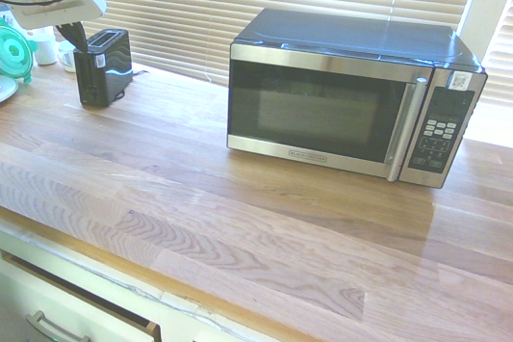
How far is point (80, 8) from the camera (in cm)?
79.3
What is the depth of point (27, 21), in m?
0.823
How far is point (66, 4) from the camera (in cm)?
78.9
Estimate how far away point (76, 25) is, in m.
0.840
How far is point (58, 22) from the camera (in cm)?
82.5
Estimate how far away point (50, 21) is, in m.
0.822
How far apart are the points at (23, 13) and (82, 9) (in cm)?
12.9
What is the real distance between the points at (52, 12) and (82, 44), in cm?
10.5
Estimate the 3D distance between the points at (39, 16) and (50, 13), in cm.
2.6
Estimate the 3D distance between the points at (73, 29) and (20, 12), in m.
0.108
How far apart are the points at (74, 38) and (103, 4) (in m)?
0.123
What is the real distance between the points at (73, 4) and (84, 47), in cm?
12.7
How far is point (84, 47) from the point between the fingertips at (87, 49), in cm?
2.1
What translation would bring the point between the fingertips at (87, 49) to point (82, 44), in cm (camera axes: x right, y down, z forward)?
-0.2, -0.5, -2.9
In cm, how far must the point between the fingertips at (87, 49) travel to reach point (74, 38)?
5.1
